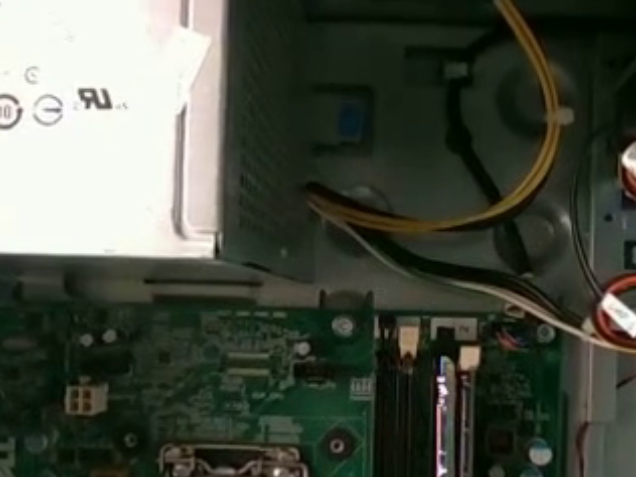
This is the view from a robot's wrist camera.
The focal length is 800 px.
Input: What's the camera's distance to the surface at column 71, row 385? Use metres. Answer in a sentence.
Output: The surface at column 71, row 385 has a depth from the camera of 0.291 meters.
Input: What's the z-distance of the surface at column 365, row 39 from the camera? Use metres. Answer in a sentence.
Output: The distance from the camera to the surface at column 365, row 39 is 0.306 meters.
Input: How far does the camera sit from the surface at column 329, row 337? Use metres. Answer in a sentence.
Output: The surface at column 329, row 337 appears at a camera distance of 0.287 meters.
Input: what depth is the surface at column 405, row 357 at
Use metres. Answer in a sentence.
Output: In camera coordinates, the surface at column 405, row 357 has a depth of 0.271 meters.
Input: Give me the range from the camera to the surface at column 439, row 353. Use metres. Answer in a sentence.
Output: From the lens, the surface at column 439, row 353 is about 0.275 meters away.
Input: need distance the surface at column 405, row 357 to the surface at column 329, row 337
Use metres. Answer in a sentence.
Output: The Euclidean distance from the surface at column 405, row 357 to the surface at column 329, row 337 measures 0.031 meters.
